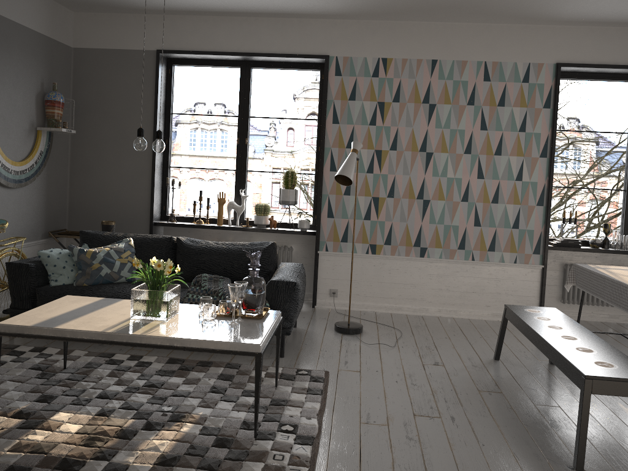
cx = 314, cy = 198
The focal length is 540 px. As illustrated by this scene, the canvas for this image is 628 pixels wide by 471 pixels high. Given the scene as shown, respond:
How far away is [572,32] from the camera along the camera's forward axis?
212 inches

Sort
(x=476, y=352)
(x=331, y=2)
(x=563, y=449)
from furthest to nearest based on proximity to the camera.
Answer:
1. (x=331, y=2)
2. (x=476, y=352)
3. (x=563, y=449)

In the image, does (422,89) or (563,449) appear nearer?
(563,449)

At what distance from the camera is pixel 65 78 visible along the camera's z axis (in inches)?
226

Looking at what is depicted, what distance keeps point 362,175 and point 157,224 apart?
2.26 metres

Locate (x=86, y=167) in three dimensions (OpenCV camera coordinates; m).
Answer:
(-2.47, -0.34, 5.88)

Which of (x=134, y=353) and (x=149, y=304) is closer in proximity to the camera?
(x=149, y=304)

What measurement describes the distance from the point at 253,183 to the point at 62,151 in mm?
31343

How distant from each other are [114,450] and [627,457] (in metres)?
2.60

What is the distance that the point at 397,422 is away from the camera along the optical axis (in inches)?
122

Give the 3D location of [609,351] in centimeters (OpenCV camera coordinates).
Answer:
(171, 88, 314)

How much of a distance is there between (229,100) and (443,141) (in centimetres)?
3281

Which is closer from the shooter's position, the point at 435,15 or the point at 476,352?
the point at 476,352

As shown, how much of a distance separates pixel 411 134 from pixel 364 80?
0.74m

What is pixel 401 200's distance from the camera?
560 cm

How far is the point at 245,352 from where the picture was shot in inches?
109

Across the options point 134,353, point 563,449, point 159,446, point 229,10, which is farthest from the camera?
point 229,10

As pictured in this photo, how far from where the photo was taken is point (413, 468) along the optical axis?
2.61 meters

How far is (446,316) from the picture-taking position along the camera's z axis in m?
5.58

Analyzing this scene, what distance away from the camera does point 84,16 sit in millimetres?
5817

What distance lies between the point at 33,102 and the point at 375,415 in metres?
4.27

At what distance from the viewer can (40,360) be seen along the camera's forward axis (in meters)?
3.71

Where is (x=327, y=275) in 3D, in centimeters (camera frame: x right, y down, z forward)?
(14, 81, 569)
